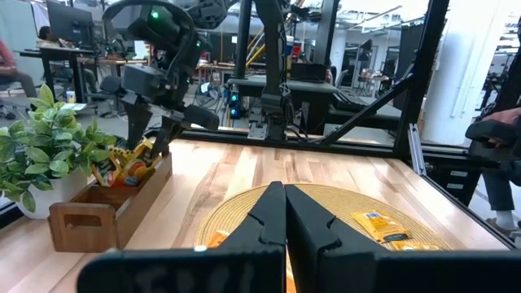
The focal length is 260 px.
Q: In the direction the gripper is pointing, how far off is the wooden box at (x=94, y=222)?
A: 180 mm more.
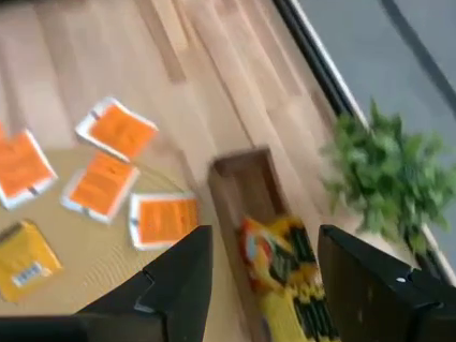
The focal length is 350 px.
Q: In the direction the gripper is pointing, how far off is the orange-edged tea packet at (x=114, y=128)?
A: 360 mm more.
